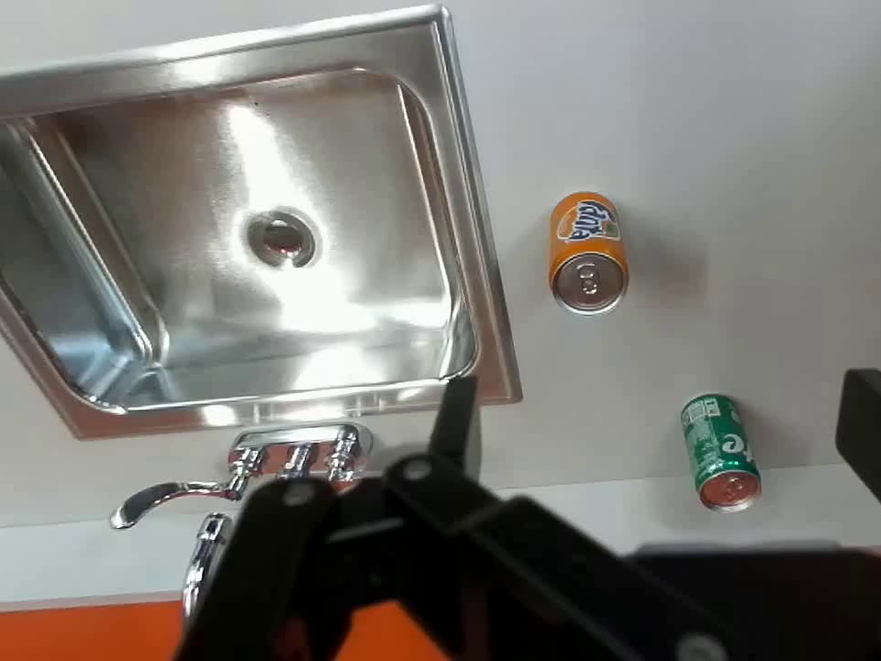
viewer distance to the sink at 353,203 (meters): 0.67
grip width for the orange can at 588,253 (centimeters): 5
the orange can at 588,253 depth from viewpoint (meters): 0.48
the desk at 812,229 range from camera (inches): 22
